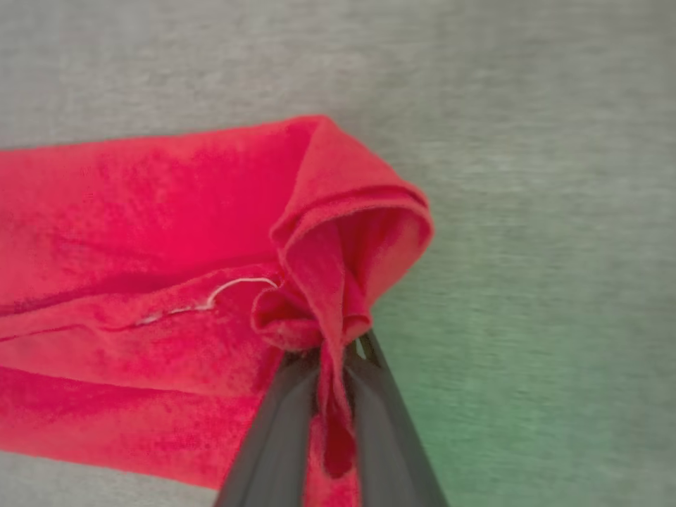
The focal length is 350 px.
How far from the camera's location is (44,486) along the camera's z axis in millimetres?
147

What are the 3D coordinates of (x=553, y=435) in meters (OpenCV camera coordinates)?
(0.067, 0.057, 0.108)

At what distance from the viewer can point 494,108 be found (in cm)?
10.5

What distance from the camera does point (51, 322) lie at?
132mm

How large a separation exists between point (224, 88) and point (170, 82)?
0.068ft

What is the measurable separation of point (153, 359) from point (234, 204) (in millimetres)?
65

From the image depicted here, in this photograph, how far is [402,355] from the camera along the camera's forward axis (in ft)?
0.368

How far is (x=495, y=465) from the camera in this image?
0.112 m

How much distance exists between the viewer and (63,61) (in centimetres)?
12.6

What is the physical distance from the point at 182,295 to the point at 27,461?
0.116 metres

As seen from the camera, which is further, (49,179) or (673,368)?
(49,179)

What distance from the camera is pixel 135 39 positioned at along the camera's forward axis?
0.121 m

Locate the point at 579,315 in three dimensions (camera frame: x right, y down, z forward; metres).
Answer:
(0.071, 0.018, 0.103)

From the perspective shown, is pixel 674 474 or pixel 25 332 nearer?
pixel 674 474

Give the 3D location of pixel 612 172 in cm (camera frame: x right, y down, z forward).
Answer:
(7.9, -2.3, 10.0)

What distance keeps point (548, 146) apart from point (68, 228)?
0.563 ft

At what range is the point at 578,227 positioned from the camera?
0.102 meters

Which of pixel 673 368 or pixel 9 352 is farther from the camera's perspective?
pixel 9 352

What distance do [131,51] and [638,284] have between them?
0.182m

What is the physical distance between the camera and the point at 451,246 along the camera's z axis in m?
0.108

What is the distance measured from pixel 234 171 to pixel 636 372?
5.47 inches
